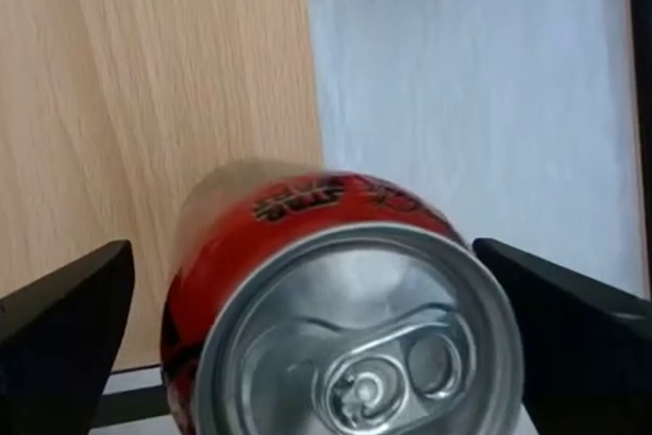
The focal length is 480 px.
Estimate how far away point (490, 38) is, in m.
0.362
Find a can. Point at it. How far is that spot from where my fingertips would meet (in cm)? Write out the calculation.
Where the fingertips would meet: pixel (308, 274), depth ≈ 10.9 cm
Can: pixel (355, 329), depth ≈ 7.5 cm
Forward = object depth - fingertip depth = 7.5 - 10.9 = -3.4 cm
Right of the fingertips ≈ 0.4 cm
Down from the fingertips ≈ 0.3 cm
Total distance = √(forward² + right² + down²) = √((-3.4)² + 0.4² + 0.3²) = 3.4 cm
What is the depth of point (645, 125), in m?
0.384
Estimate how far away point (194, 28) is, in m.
0.192
